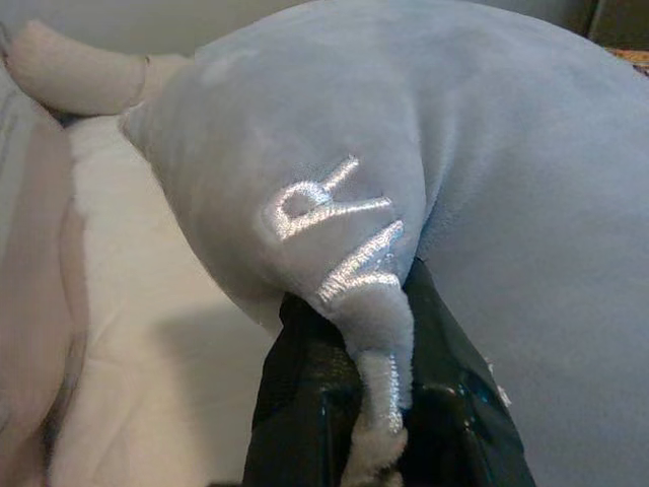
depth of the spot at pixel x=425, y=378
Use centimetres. 5.7cm
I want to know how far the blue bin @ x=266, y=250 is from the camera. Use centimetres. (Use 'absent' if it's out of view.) absent
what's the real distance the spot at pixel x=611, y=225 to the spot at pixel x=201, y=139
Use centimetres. 11.0cm
